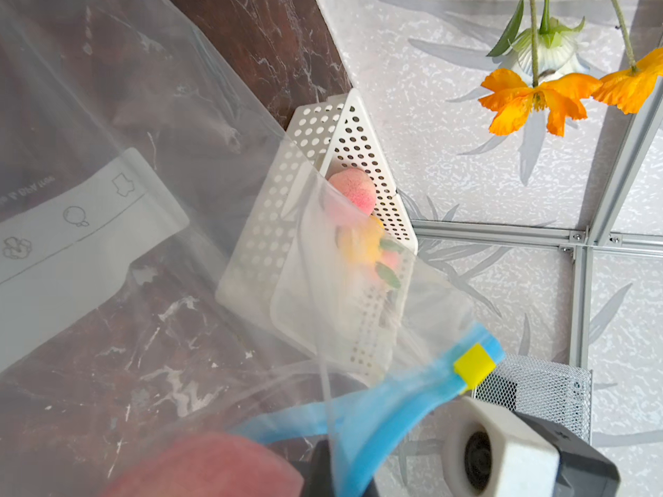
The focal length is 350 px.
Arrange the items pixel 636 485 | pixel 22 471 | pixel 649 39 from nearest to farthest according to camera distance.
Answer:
pixel 22 471
pixel 649 39
pixel 636 485

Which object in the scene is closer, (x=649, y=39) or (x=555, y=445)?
(x=555, y=445)

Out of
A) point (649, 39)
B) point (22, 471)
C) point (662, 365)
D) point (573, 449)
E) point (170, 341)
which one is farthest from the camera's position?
point (662, 365)

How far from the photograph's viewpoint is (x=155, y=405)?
0.958 ft

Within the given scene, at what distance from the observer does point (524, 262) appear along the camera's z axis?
0.793 m

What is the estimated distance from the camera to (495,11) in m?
0.435

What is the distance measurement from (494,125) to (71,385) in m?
0.349

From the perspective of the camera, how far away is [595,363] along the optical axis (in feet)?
2.185

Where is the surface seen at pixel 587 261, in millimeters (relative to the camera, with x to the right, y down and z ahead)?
(532, 26, 720)

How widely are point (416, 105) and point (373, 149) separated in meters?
0.196

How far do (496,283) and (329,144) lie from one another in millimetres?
611

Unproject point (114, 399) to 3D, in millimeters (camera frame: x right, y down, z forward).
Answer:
(-164, 107, 269)

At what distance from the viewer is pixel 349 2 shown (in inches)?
18.80

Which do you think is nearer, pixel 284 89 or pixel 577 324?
pixel 284 89

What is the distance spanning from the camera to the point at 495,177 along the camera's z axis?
2.278 ft

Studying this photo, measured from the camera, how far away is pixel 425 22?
0.472 metres

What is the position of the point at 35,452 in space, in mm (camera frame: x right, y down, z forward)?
(-189, 123, 229)

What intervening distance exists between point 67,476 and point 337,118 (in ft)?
1.161

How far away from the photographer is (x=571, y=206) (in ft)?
2.283

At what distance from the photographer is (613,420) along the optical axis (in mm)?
621

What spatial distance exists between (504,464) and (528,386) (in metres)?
0.646

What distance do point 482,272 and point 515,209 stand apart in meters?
0.154

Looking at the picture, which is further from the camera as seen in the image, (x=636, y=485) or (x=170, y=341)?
(x=636, y=485)
